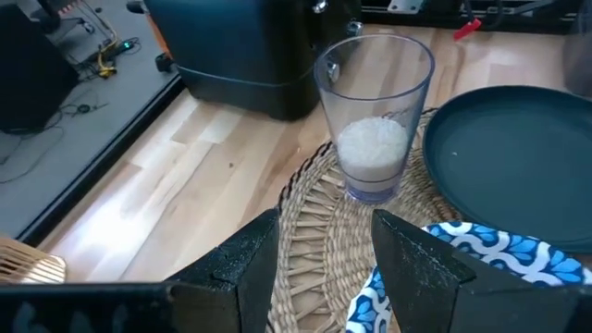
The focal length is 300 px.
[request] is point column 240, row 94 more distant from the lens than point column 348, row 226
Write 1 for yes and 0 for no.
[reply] 1
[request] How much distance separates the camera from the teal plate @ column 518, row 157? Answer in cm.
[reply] 30.4 centimeters
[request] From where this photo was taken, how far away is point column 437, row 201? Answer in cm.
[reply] 29.8 centimeters
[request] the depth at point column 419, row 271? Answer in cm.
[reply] 7.1 centimeters
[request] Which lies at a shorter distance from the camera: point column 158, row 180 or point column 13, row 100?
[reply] point column 158, row 180
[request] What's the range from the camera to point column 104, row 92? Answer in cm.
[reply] 197.6 centimeters
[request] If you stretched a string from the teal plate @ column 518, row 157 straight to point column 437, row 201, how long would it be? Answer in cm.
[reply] 9.7 centimeters
